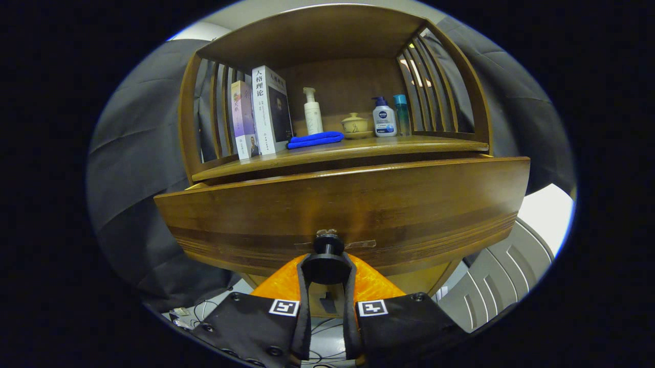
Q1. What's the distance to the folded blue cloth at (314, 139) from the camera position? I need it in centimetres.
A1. I'd estimate 37.3 cm.

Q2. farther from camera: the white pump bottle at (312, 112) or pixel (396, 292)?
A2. It's the white pump bottle at (312, 112).

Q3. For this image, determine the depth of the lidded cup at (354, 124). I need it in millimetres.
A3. The lidded cup at (354, 124) sits about 392 mm away.

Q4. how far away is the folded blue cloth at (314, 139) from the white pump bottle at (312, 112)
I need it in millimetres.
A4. About 109 mm.

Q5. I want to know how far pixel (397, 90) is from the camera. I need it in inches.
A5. That's 16.9 in.

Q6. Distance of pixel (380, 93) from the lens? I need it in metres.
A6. Pixel (380, 93) sits about 0.444 m away.

